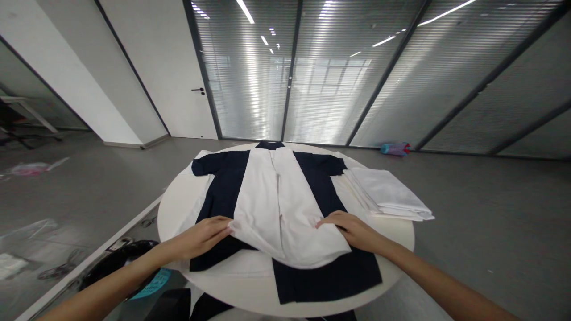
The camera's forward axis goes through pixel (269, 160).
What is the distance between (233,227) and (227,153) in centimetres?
49.0

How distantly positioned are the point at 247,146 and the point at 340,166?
18.28 inches

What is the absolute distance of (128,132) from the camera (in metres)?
2.066

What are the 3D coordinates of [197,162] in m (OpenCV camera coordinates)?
(-0.318, 0.010, 0.627)

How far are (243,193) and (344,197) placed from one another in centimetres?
33.1

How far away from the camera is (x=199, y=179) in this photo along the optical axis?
535 millimetres

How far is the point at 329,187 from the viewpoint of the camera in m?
0.505

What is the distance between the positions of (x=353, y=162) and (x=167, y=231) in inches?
29.55

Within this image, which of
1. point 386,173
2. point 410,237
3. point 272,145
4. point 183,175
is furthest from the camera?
point 272,145

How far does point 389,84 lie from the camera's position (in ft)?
7.510

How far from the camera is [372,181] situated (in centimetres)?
43.9

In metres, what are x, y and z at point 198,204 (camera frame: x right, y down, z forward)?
(-0.214, 0.176, 0.431)

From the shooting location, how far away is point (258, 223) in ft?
1.167

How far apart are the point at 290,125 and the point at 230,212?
453.3 cm

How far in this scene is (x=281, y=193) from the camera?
45.0 cm

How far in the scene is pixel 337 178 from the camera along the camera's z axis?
54.3cm

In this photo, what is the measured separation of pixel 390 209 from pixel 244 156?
559mm

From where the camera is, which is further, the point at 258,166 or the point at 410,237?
the point at 258,166

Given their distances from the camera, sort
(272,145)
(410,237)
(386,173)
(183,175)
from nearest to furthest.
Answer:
(410,237) < (386,173) < (183,175) < (272,145)

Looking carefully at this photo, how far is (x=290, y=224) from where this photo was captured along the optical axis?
35.6cm

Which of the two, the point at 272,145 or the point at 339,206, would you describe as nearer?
the point at 339,206

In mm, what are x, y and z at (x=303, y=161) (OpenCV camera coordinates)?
(157, 6, 644)

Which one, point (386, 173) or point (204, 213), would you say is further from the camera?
point (386, 173)
